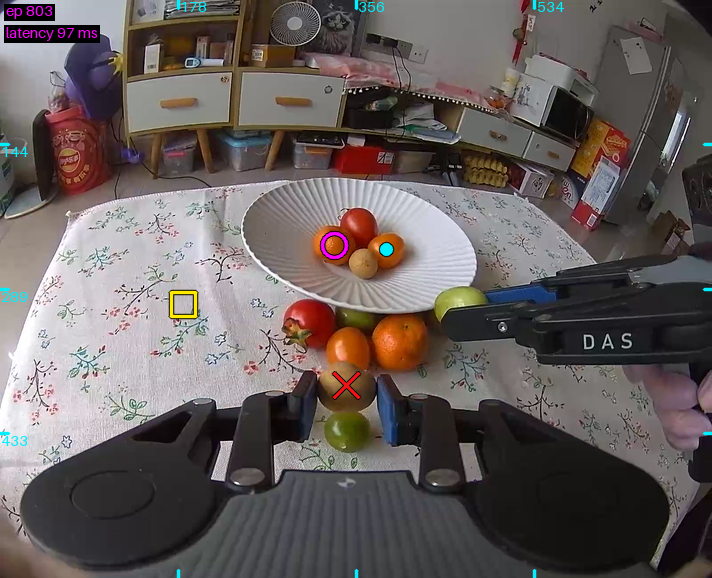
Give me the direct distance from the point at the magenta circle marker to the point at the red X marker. 16.1 centimeters.
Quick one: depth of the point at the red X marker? 14.2 centimeters.
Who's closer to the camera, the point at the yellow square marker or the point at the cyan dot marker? The point at the yellow square marker.
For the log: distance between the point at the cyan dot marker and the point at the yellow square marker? 18.0 centimeters.
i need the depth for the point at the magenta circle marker 27.8 centimeters.
